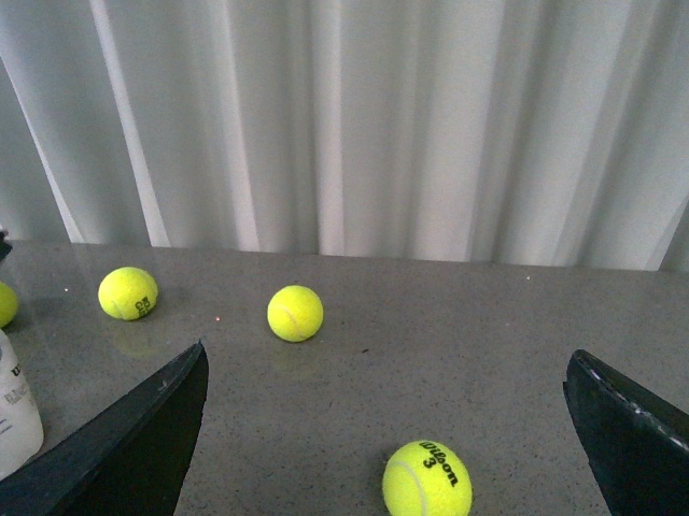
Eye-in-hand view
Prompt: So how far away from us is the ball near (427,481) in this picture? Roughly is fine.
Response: Approximately 30 cm.

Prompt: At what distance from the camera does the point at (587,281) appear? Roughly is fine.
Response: Looks like 66 cm.

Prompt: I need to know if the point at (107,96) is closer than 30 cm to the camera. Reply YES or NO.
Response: NO.

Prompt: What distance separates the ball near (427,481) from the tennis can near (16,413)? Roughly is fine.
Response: About 34 cm apart.

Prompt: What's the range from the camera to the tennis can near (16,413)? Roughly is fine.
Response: It's 36 cm away.

